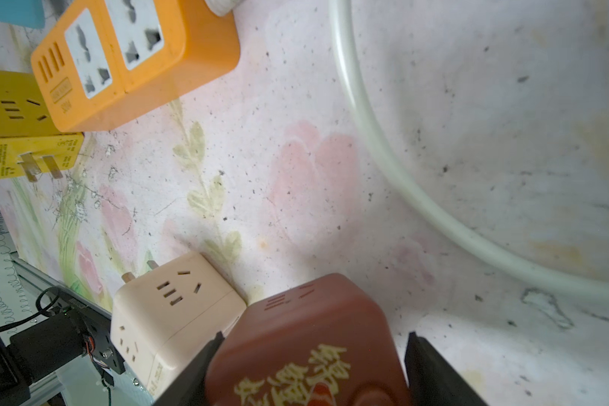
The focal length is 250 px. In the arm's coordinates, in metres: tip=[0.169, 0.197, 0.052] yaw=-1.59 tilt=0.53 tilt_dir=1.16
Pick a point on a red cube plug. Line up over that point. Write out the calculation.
Red cube plug: at (308, 339)
Spot straight below the gripper: (356, 290)
Offset right in the picture ≈ 0.009 m (measured parallel to the ground, though from here the point appears left of the landing spot)
Offset up in the picture ≈ 0.025 m (measured parallel to the ground, though from here the point appears below the landing spot)
Picture right, in the arm's axes = (cos(yaw), sin(yaw)) = (cos(-1.59), sin(-1.59)) = (-0.019, -1.000)
Picture up, in the arm's axes = (-sin(yaw), cos(yaw)) = (1.000, -0.019)
Move = offset right × picture right + offset up × picture up = 0.009 × (-0.019, -1.000) + 0.025 × (1.000, -0.019) = (0.025, -0.009) m
Goal = tip + move = (0.169, 0.197) + (0.025, -0.009) = (0.194, 0.188) m
Distance to move = √(0.025² + (-0.009)²) = 0.027 m
Lined up before the move (within 0.02 m)? 0.027 ≥ 0.02, so no
